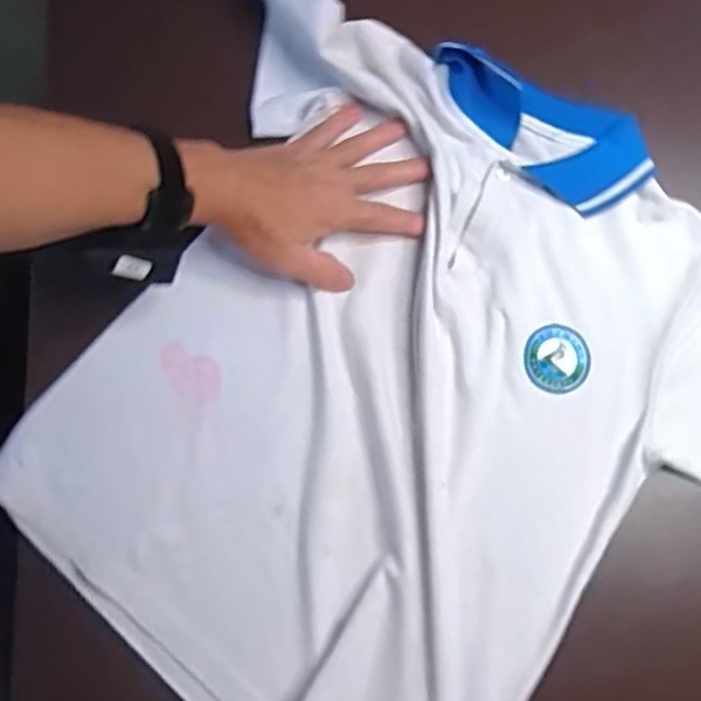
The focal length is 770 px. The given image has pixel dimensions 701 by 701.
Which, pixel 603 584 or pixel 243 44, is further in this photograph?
pixel 243 44

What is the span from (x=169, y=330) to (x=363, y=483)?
0.626ft

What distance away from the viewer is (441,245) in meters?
0.603

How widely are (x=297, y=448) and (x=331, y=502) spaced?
4.8cm

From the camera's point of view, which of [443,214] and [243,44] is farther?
[243,44]

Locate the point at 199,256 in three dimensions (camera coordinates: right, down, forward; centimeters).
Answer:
(-12.1, -7.7, 62.1)

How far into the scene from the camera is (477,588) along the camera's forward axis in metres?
0.569

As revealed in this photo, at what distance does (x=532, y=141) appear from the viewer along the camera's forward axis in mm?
625

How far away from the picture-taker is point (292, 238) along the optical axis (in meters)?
0.573

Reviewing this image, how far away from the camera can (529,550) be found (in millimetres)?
570

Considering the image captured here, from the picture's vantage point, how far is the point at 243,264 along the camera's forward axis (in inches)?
24.36

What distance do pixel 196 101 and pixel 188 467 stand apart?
37.0 centimetres

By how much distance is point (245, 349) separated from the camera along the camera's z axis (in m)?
0.611

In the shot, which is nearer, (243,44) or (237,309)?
(237,309)

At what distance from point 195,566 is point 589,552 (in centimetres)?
28.3

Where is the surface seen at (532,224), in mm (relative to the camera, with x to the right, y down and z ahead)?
(150, -103, 619)

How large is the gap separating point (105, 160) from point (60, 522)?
0.909 ft

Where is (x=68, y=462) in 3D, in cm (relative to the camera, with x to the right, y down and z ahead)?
(-20.9, 8.0, 60.0)

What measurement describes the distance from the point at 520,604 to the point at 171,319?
333 millimetres

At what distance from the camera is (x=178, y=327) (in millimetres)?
613

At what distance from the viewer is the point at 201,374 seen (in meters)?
0.612
